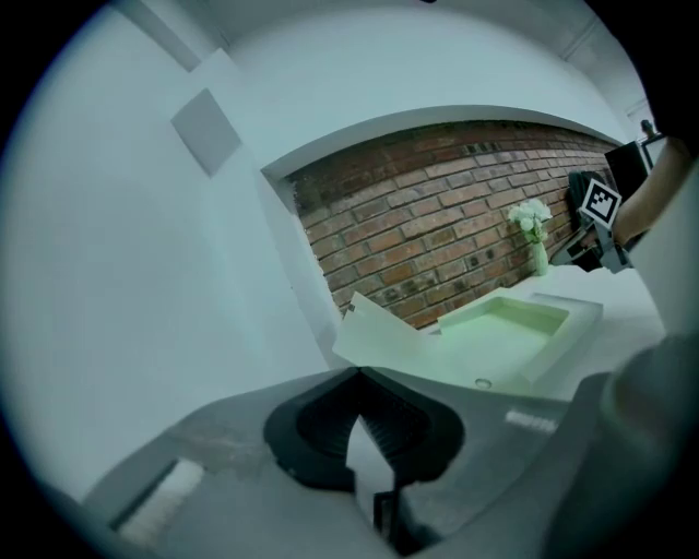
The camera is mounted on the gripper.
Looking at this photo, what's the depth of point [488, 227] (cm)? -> I'd say 48.4 centimetres.
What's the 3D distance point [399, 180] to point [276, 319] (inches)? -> I'd say 22.0 inches.
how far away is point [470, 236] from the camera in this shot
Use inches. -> Estimated at 19.6 inches.
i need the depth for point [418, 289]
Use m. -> That's 0.524 metres.
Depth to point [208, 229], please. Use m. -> 0.270 metres, roughly.
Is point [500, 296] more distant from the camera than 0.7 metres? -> No.
